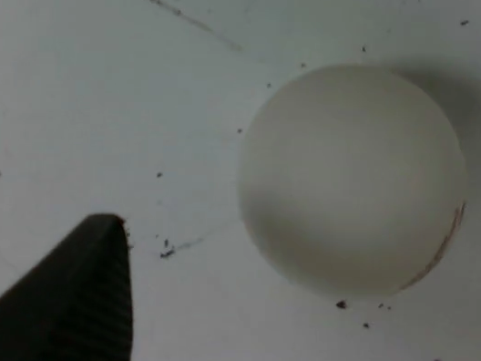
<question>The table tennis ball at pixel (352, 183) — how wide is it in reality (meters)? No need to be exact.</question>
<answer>0.04m.</answer>
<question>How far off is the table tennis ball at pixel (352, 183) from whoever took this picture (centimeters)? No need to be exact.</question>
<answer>13cm.</answer>
